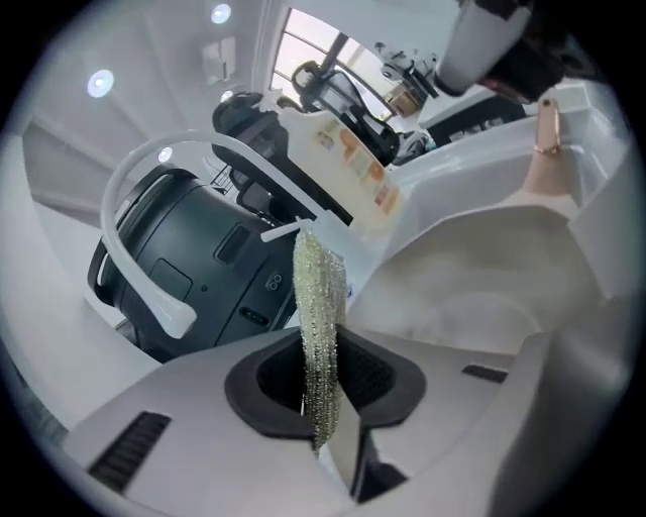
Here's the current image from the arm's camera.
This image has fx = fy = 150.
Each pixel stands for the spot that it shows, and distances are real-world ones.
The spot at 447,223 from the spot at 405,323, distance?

0.157m

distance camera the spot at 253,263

0.410m

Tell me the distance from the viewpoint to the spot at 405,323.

0.204m

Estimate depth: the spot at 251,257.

0.409m

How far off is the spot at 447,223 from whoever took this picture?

0.162m

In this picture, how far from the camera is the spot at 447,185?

0.210m

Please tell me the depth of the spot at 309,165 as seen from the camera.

0.217m

